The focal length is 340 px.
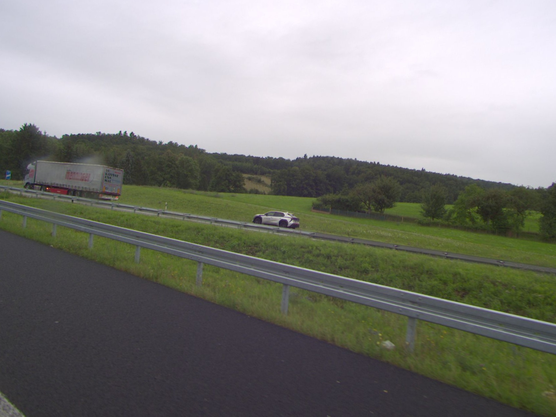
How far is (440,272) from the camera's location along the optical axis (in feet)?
25.9

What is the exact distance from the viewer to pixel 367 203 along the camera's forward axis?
178ft

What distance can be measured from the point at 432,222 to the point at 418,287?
1925 inches

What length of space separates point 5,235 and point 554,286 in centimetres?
1348

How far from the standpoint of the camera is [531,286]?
278 inches

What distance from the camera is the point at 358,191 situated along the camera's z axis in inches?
2074

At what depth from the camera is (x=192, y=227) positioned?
40.8ft

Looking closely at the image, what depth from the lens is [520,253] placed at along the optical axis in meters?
31.7

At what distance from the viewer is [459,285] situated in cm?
737

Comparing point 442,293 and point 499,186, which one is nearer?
point 442,293

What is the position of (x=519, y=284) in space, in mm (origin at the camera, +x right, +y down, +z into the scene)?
(5240, 1582, 7128)

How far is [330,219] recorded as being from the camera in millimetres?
43364

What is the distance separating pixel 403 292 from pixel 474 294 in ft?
4.71

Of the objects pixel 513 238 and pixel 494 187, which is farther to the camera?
pixel 494 187

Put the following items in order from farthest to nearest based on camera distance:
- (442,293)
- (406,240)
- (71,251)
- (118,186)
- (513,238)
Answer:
(513,238) → (118,186) → (406,240) → (71,251) → (442,293)

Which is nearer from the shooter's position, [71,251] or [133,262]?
[133,262]

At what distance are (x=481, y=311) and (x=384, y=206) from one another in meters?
51.8

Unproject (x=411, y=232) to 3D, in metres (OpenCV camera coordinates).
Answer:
(17.02, 2.92, 42.71)

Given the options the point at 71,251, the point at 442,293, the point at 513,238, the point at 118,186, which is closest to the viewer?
the point at 442,293

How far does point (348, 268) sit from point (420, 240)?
27578mm

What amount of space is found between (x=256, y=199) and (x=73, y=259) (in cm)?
5319

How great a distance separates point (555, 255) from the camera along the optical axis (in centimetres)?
3263

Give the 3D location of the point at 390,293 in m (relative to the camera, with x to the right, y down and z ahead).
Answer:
(2.50, 1.81, 7.46)
